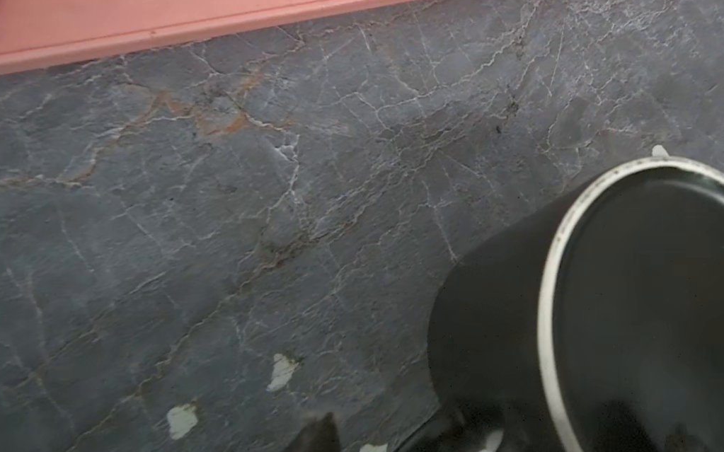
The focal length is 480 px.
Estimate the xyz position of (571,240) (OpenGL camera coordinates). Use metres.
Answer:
(0.045, -0.003, -0.094)

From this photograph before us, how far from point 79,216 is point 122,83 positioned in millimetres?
45

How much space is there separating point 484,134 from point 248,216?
9.8 cm

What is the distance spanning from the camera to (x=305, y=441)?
94 millimetres

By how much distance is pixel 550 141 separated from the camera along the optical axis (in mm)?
202

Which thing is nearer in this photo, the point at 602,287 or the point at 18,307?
the point at 602,287

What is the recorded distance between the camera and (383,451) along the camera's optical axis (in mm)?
176

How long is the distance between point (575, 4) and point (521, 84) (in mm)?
59

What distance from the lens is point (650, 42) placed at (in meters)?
0.218

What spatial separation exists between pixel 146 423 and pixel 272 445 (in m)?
0.037

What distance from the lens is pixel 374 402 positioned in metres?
0.178

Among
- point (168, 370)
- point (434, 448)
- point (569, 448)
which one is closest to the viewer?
point (569, 448)

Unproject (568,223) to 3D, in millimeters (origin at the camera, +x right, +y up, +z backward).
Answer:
(44, 0, -94)

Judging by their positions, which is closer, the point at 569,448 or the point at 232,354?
the point at 569,448

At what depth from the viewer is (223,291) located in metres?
0.182

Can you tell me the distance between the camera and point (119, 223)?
185mm

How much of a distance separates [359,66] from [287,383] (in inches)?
4.56

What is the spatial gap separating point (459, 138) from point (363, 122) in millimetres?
41

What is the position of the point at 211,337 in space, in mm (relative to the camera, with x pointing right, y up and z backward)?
(-45, -33, -180)

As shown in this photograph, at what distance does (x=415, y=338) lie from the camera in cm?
18.3

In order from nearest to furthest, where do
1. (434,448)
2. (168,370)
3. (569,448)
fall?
1. (569,448)
2. (434,448)
3. (168,370)

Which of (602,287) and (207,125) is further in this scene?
(207,125)

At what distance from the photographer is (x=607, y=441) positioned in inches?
3.47
